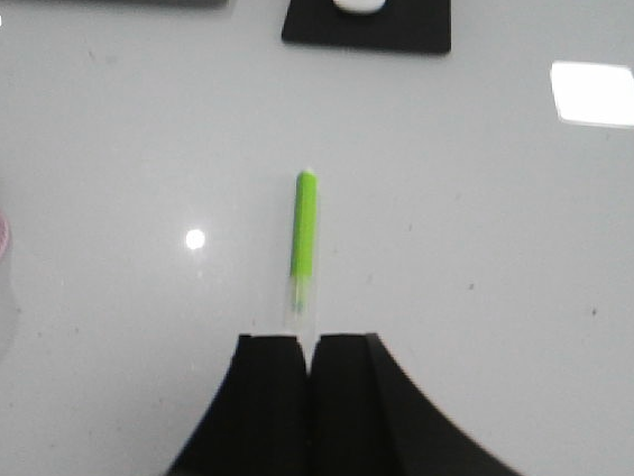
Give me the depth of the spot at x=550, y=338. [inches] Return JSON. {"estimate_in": 14.6}
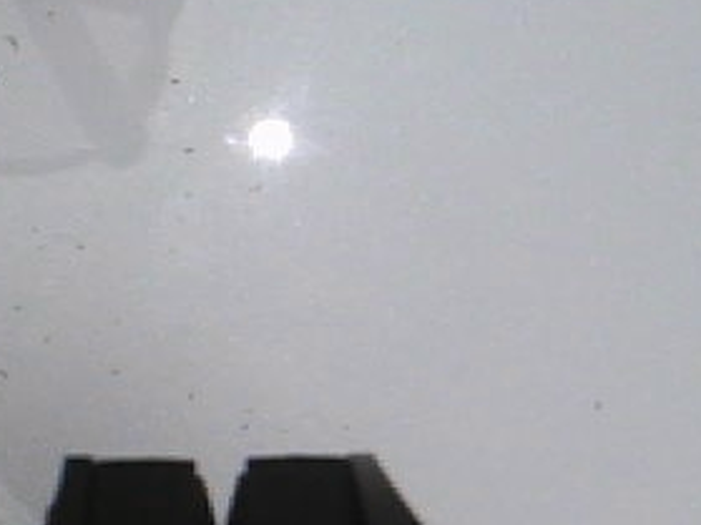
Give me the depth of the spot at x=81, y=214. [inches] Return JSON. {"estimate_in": 13.8}
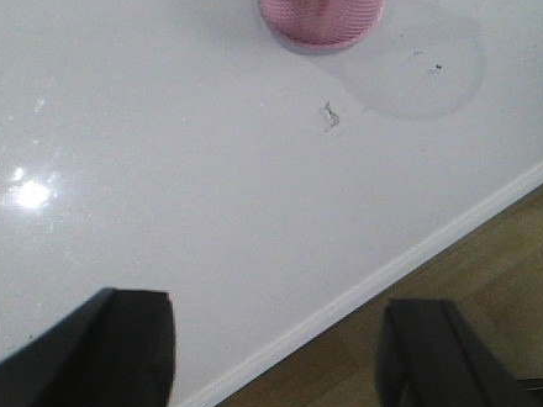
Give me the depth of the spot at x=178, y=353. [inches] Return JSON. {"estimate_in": 12.0}
